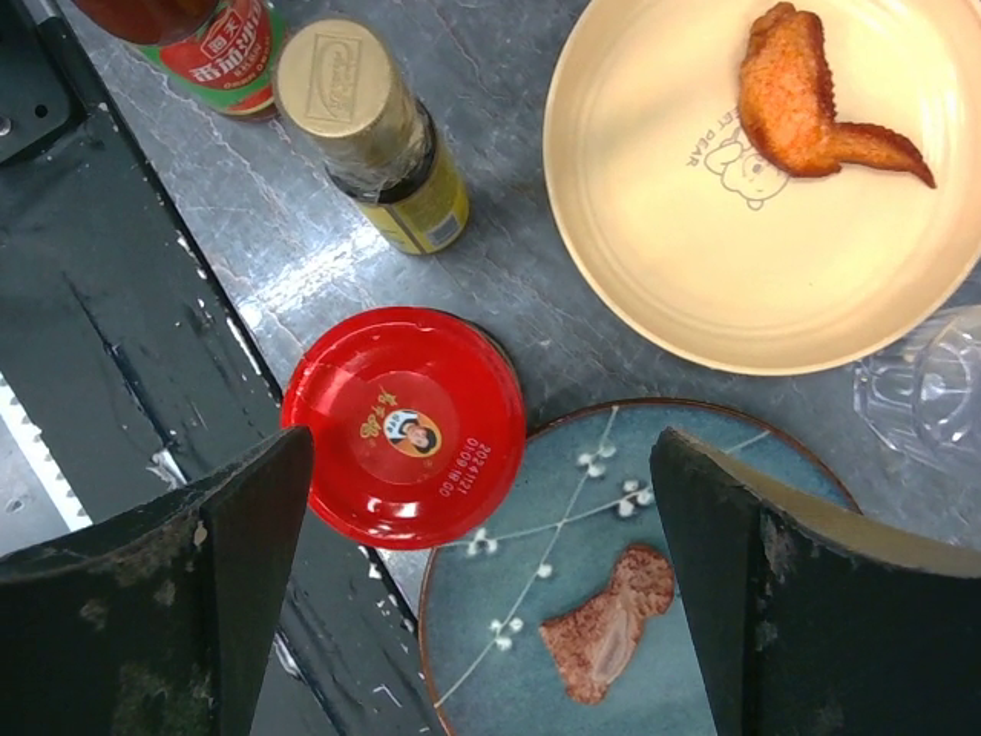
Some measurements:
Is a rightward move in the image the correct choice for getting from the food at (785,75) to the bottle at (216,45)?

no

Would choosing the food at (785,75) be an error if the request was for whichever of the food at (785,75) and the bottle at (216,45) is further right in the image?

no

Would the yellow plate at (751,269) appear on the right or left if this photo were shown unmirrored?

right

